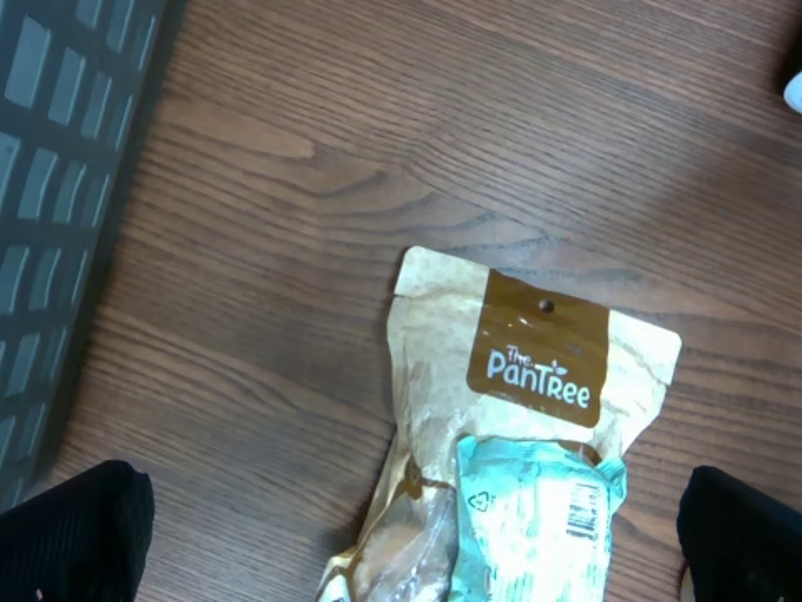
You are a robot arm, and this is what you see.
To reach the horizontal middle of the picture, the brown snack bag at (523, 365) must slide left.
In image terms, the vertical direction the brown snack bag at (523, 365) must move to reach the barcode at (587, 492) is down.
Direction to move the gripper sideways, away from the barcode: left.
